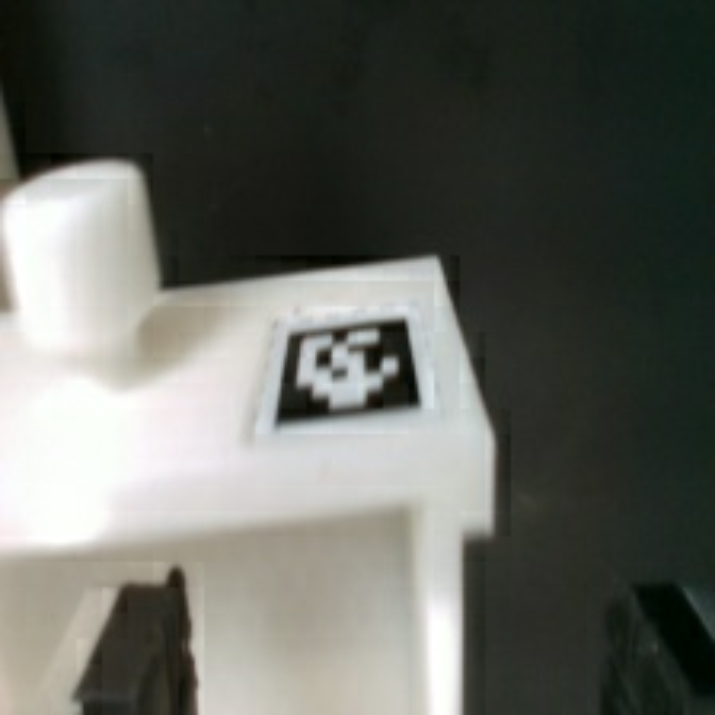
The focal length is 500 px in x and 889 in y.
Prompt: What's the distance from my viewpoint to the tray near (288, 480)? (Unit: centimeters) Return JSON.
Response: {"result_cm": 6.2}

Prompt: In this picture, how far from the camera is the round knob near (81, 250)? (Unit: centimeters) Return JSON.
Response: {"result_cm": 6.8}

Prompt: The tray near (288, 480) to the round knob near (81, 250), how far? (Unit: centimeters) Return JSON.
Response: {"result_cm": 3.4}

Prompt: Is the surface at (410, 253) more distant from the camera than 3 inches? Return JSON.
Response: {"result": true}

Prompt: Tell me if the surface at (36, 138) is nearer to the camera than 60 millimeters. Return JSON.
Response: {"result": false}

